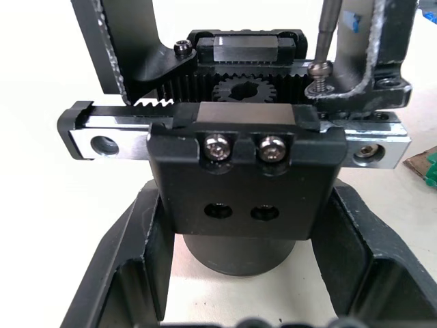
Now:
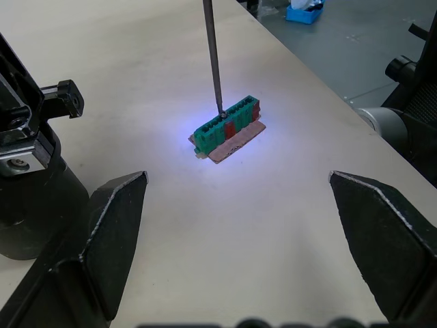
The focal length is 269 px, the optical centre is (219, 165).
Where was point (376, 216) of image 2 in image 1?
on the gripper
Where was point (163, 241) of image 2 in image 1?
hidden
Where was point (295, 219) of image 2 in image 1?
out of view
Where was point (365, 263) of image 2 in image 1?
on the gripper
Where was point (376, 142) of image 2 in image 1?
out of view
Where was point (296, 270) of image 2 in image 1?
out of view
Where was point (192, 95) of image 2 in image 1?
hidden
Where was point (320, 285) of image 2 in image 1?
out of view
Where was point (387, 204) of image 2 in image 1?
on the gripper
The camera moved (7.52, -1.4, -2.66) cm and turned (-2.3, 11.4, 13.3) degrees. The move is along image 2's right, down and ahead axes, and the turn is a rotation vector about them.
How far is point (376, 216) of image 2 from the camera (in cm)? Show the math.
Match in image 1: it moves with the camera, so can't triangulate
Depth ≈ 7.4 cm
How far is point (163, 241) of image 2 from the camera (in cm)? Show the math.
Match in image 1: hidden, so can't triangulate
Depth ≈ 12.7 cm
